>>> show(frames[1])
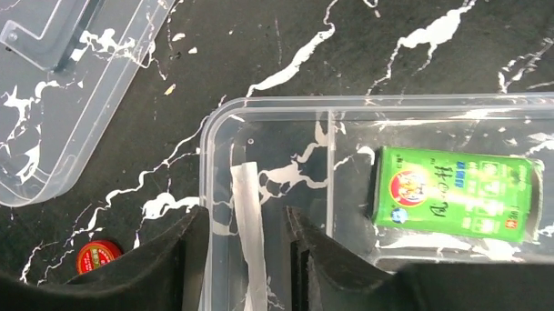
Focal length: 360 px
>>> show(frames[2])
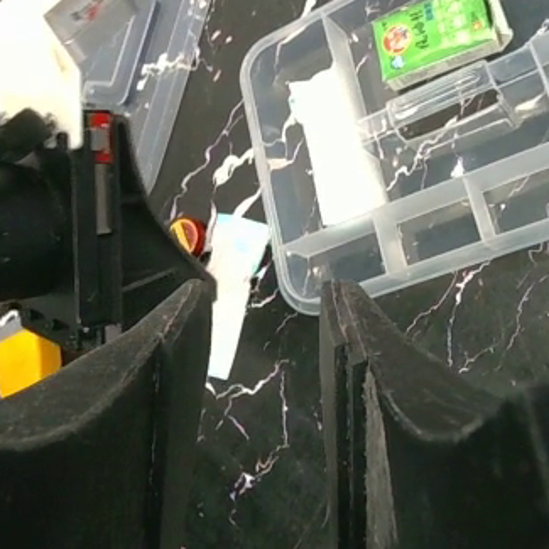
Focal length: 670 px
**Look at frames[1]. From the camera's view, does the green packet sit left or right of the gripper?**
right

